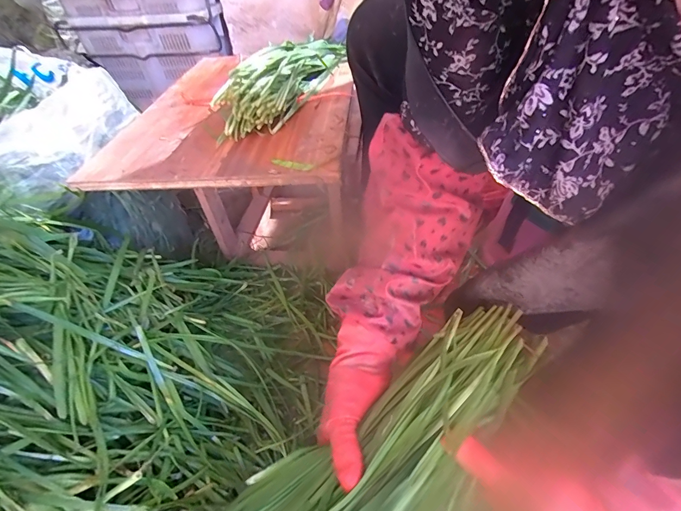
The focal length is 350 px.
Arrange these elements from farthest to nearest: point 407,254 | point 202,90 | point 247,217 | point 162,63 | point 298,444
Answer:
1. point 162,63
2. point 247,217
3. point 202,90
4. point 298,444
5. point 407,254

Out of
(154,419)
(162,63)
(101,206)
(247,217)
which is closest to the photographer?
(154,419)

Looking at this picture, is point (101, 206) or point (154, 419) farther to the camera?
point (101, 206)

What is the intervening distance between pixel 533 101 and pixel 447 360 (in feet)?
0.728

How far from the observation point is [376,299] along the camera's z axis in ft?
1.133

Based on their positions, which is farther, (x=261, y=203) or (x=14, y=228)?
(x=261, y=203)

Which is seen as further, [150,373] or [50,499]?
[150,373]

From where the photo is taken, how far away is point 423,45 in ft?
0.850

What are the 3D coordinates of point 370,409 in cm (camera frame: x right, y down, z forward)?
(2.8, 14.0, 32.1)

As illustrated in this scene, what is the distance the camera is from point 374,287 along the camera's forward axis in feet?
1.122

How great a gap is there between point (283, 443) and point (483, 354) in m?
0.294

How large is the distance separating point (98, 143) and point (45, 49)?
1.029 metres

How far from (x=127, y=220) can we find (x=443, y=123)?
58.3 cm

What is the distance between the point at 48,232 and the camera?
1.512ft

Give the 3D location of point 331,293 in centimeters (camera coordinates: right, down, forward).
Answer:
(-0.9, 4.0, 37.7)

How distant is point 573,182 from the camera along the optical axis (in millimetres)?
211

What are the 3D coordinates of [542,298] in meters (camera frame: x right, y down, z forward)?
(0.183, 0.039, 0.320)

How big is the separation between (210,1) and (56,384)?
1088 mm

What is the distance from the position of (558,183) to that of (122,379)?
471 millimetres

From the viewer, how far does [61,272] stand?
0.445 metres

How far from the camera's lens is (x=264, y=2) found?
105.0 cm

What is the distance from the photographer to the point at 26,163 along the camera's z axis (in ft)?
1.524

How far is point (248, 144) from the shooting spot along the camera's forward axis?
52.9cm
